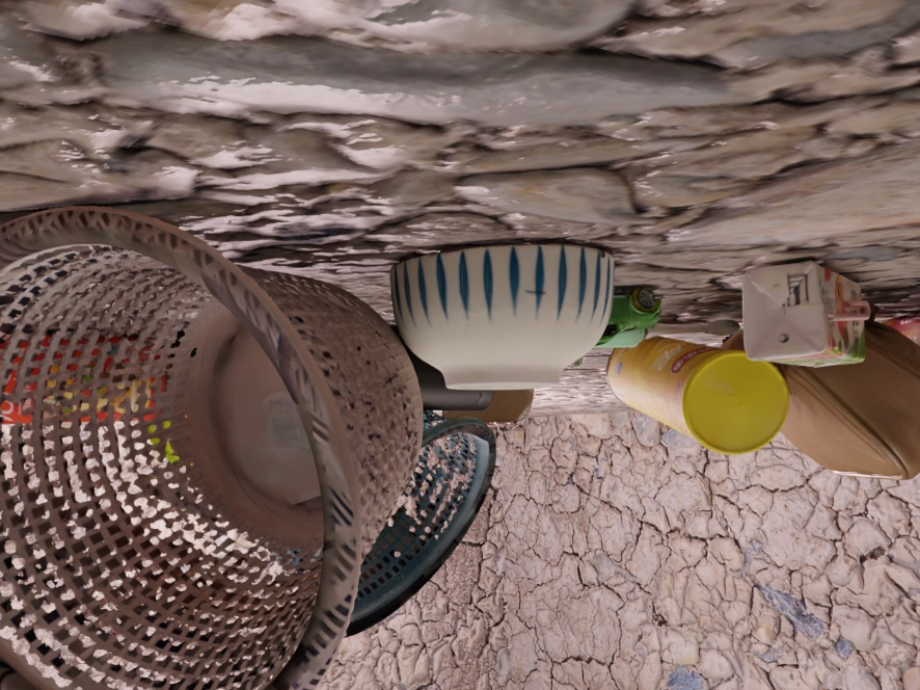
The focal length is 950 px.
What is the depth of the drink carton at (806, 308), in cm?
56.6
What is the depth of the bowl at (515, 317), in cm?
50.1
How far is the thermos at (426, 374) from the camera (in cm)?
72.1
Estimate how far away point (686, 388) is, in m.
0.707
